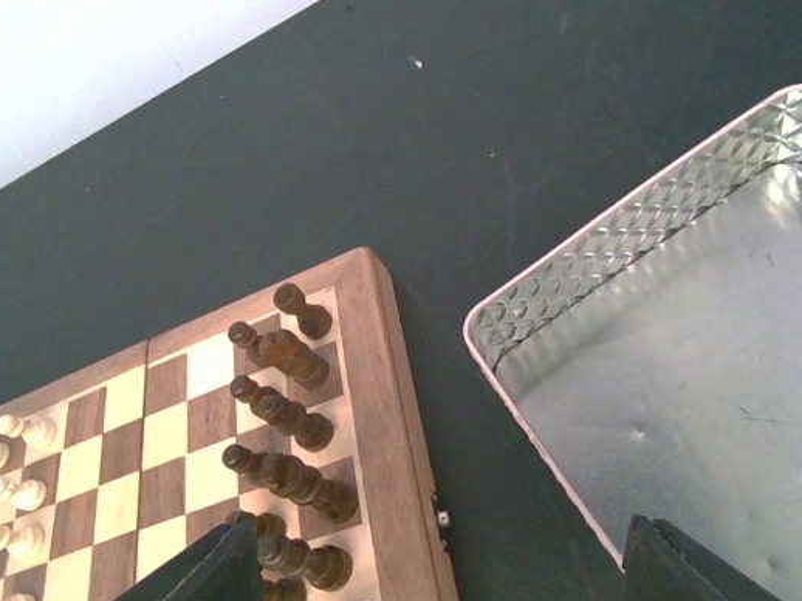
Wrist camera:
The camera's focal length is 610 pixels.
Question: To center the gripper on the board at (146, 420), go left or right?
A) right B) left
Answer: B)

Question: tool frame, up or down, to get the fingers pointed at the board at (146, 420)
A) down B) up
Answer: A)

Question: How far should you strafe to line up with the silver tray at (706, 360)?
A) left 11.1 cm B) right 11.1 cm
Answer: B)

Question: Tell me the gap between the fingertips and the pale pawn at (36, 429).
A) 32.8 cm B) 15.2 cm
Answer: A)

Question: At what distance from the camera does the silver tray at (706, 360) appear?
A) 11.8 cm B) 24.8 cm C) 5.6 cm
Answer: B)

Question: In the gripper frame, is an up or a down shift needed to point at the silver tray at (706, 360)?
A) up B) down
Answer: B)

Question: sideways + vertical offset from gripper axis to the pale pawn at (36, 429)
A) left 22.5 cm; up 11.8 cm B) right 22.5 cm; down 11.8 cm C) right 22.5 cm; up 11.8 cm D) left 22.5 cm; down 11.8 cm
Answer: D)

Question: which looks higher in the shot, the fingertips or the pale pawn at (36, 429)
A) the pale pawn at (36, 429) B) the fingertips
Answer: A)

